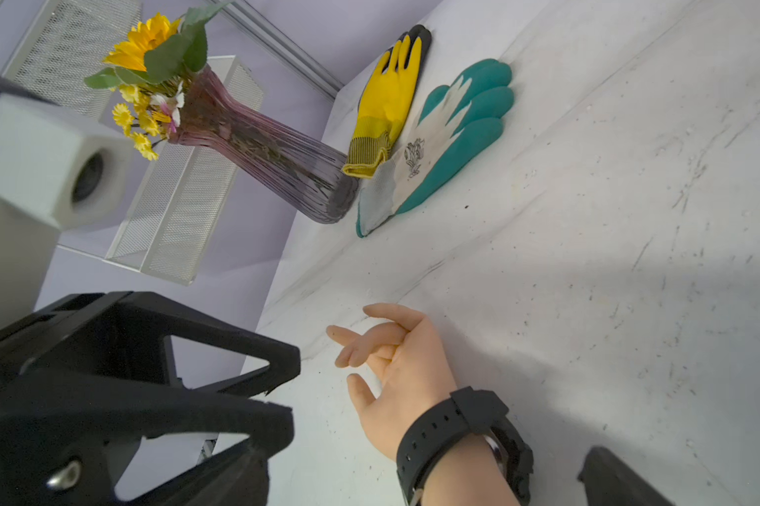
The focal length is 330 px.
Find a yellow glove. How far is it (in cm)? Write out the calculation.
Position in the image: (389, 91)
Endpoints: (362, 177), (407, 31)
Span in the image = √((407 - 362)² + (177 - 31)²) = 153 px
True span ≈ 20.9 cm
Distance from the camera = focal length × true span / span in the image = 330 × 20.9 / 153 = 45.1 cm
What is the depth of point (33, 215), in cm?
10.3
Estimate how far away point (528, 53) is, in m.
0.31
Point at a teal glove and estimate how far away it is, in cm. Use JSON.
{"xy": [459, 126], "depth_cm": 31.4}
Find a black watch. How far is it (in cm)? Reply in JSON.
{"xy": [472, 411], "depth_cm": 17.0}
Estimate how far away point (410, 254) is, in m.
0.34
